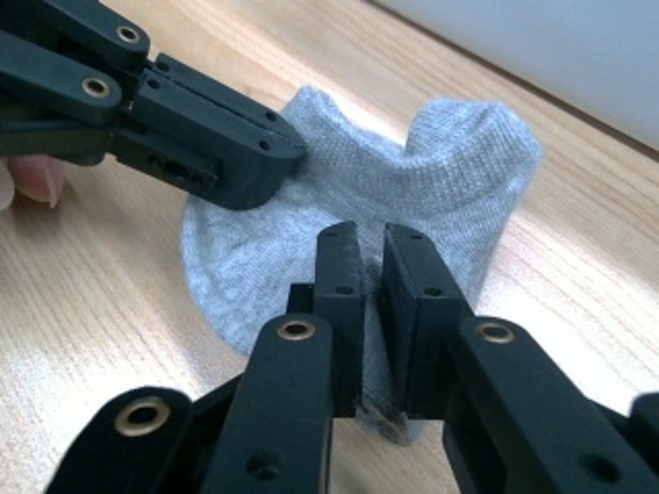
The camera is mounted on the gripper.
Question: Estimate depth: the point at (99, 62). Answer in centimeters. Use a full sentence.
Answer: Looking through the camera, the point at (99, 62) is about 10.4 centimeters away.

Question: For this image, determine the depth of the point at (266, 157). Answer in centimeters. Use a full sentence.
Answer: The distance between the lens and the point at (266, 157) is 10.5 centimeters.

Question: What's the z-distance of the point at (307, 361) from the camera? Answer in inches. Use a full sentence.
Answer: Along the camera's viewing axis, the point at (307, 361) is 2.4 inches out.

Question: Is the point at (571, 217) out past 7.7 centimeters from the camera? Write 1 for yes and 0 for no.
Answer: 1

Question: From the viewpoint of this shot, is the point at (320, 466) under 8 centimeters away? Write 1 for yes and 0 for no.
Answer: 1

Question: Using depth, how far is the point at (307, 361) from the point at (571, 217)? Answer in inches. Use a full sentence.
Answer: The distance separating the point at (307, 361) and the point at (571, 217) is roughly 4.1 inches.

